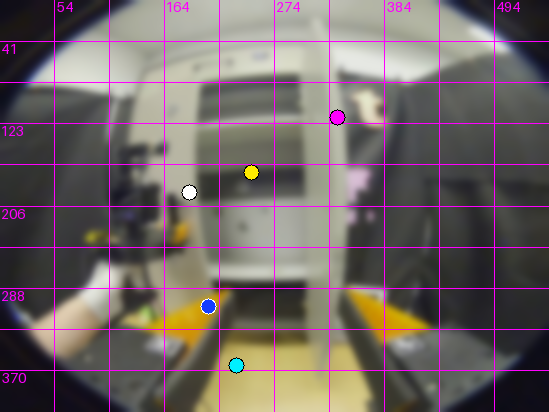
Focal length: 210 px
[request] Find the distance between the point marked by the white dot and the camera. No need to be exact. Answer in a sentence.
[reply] The depth of the point marked by the white dot is 47 centimeters.
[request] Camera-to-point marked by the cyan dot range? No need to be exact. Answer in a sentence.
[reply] Seen from the camera, the point marked by the cyan dot lies at a depth of 52 centimeters.
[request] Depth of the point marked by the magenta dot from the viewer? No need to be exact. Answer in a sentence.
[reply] The point marked by the magenta dot is at a depth of 20 centimeters.
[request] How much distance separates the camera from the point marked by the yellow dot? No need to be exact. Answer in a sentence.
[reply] The point marked by the yellow dot has a depth from the camera of 75 centimeters.
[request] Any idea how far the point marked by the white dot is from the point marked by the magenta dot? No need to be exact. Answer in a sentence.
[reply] The Euclidean distance from the point marked by the white dot to the point marked by the magenta dot measures 39 centimeters.
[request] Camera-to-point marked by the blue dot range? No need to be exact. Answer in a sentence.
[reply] The camera is separated from the point marked by the blue dot by 12 centimeters.
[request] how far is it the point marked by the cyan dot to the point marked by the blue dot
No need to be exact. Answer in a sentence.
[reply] From the point marked by the cyan dot to the point marked by the blue dot it is 72 centimeters.
